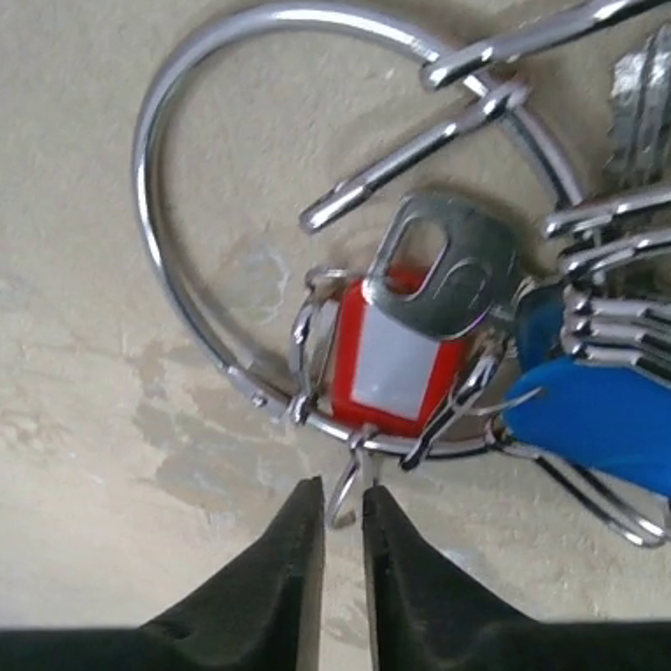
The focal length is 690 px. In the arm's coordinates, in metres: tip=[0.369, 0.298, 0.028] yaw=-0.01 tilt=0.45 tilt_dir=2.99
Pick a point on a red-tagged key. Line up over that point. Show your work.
Red-tagged key: at (391, 379)
Going straight down, the gripper lands at: (355, 463)
Gap right in the image ≈ 0.008 m
Gap up in the image ≈ 0.031 m
Image right, in the arm's axes = (cos(yaw), sin(yaw)) = (cos(-0.01), sin(-0.01)) = (1.000, -0.010)
Image up, in the arm's axes = (-sin(yaw), cos(yaw)) = (0.010, 1.000)
Move = gap right * image right + gap up * image up = 0.008 * (1.000, -0.010) + 0.031 * (0.010, 1.000) = (0.008, 0.031) m
Goal = tip + move = (0.369, 0.298) + (0.008, 0.031) = (0.377, 0.329) m
Distance to move = sqrt(0.008^2 + 0.031^2) = 0.032 m
Lined up already (within 0.02 m)? 0.032 >= 0.02, so no
